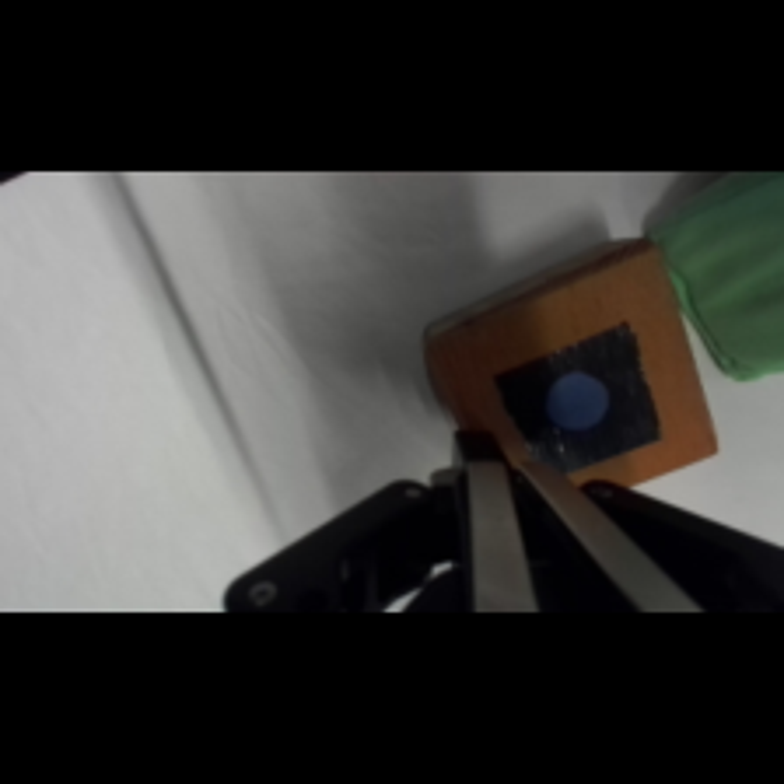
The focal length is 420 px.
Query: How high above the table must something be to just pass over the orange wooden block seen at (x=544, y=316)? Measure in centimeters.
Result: around 3.7 centimeters
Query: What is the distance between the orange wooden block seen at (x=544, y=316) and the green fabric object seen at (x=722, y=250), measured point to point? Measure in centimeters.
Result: around 7.6 centimeters
